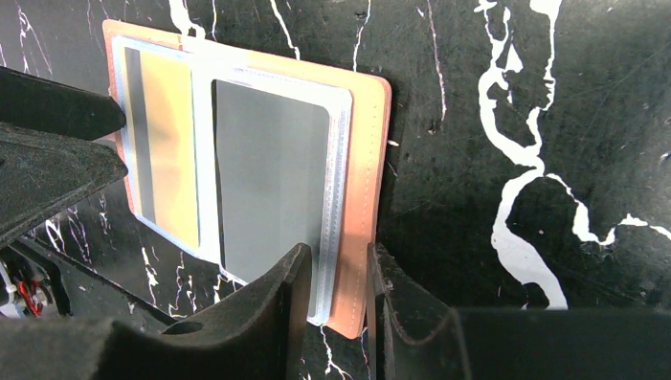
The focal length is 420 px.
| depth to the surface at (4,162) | 13.9 centimetres. |
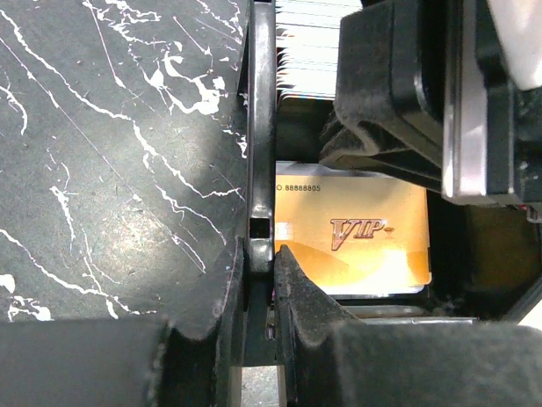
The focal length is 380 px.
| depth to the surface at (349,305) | 18.2 centimetres. |
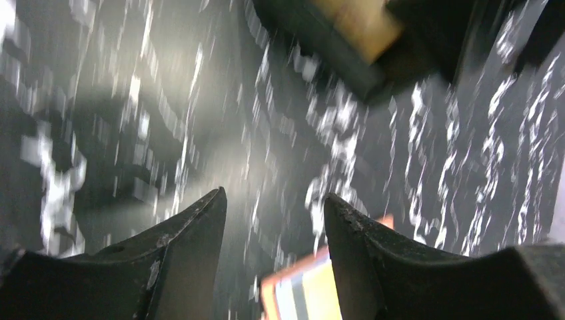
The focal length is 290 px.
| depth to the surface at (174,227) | 9.5 centimetres. |
